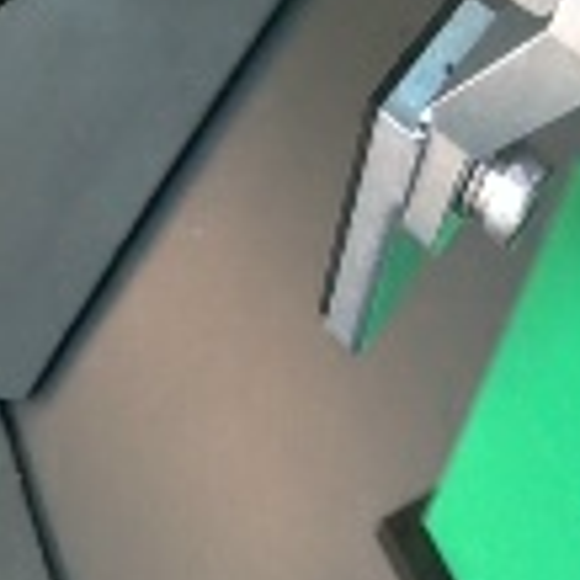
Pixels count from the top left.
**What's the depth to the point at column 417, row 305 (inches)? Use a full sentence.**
Relative to the camera, the point at column 417, row 305 sits at a depth of 10.9 inches.

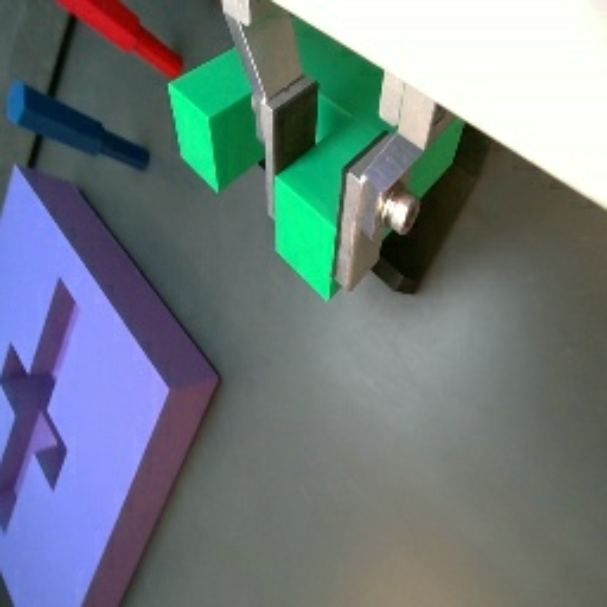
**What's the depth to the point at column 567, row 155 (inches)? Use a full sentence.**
Relative to the camera, the point at column 567, row 155 sits at a depth of 2.5 inches.

